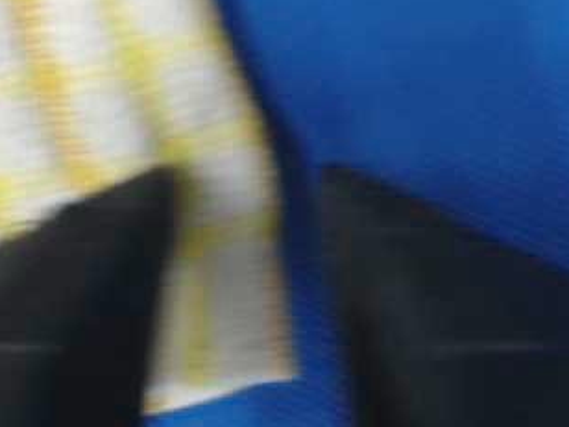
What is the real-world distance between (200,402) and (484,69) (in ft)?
0.20

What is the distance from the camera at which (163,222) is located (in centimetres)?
13.7

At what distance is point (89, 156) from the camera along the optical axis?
16.1 centimetres

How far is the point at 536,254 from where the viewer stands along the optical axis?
0.16 metres

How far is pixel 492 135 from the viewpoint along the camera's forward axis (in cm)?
16.4

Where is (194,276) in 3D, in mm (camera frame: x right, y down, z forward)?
(-12, 8, 159)

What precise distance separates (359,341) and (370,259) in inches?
0.58

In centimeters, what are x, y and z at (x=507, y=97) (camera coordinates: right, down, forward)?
(3.0, -1.6, 16.3)

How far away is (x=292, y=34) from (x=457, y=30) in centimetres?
2.3

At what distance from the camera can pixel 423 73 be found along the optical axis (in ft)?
0.54

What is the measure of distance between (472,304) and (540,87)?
6.9cm

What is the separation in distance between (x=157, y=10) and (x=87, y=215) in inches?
1.65

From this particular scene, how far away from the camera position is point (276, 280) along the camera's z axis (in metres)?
0.16

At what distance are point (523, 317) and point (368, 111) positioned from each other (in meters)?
0.07

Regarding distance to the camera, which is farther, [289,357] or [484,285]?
[289,357]

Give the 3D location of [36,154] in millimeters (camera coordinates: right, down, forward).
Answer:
(-34, -8, 162)

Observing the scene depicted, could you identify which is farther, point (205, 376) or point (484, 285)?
point (205, 376)

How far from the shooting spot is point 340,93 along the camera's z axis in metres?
0.17

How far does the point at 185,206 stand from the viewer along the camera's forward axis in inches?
6.24

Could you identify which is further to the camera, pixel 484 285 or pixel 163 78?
pixel 163 78

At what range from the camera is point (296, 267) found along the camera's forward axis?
167mm
